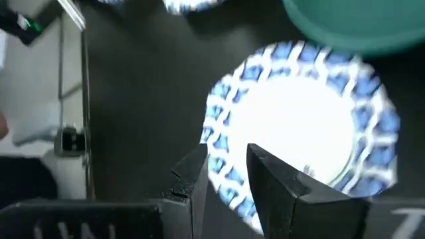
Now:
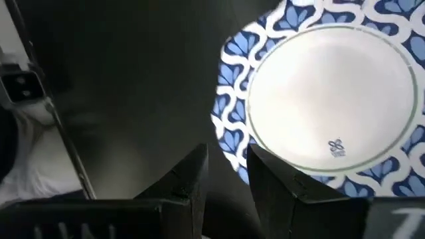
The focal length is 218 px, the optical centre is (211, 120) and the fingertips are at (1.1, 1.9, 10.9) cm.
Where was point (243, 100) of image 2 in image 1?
[225, 134]
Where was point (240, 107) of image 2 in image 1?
[223, 140]
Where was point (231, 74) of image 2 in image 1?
[213, 112]
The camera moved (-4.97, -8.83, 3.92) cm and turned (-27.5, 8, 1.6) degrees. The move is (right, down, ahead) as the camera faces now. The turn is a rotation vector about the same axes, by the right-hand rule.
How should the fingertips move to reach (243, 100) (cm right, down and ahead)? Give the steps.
Match in image 1: (225, 134)
Lens distortion: small
Corrected for the turn = (225, 134) rotated by (27.5, -8, -1.6) degrees = (193, 24)
Disparity in y = 24 - 100 = -76 px
Pixels from centre = 24 - 120 = -96 px
Depth = (focal length × move down - pixels from centre × move ahead) / disparity = (218 × (-8.83) - (-96) × 3.92) / (-76) = (-1924.94 - (-376.32)) / (-76) = -1548.62 / (-76) = 20.4 cm
Right of the camera = (x - centre x) × depth / focal length = (243 - 211) × 20.4 / 218 = 3.0 cm
Down from the camera = (y - centre y) × depth / focal length = (100 - 120) × 20.4 / 218 = -1.9 cm
Offset = (right, down, depth) - fingertips = (3.0, -1.9, 20.4) - (1.1, 1.9, 10.9) = (1.9, -3.8, 9.5) cm
Between the fingers? no
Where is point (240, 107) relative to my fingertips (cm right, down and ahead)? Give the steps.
Match in image 1: (223, 140)
Lens distortion: small
Corrected for the turn = (223, 140) rotated by (27.5, -8, -1.6) degrees = (191, 31)
Disparity in y = 31 - 107 = -76 px
Pixels from centre = 31 - 120 = -89 px
Depth = (focal length × move down - pixels from centre × move ahead) / disparity = (218 × (-8.83) - (-89) × 3.92) / (-76) = (-1924.94 - (-348.88)) / (-76) = -1576.06 / (-76) = 20.7 cm
Right of the camera = (x - centre x) × depth / focal length = (240 - 211) × 20.7 / 218 = 2.8 cm
Down from the camera = (y - centre y) × depth / focal length = (107 - 120) × 20.7 / 218 = -1.2 cm
Offset = (right, down, depth) - fingertips = (2.8, -1.2, 20.7) - (1.1, 1.9, 10.9) = (1.7, -3.1, 9.8) cm
Between the fingers? no
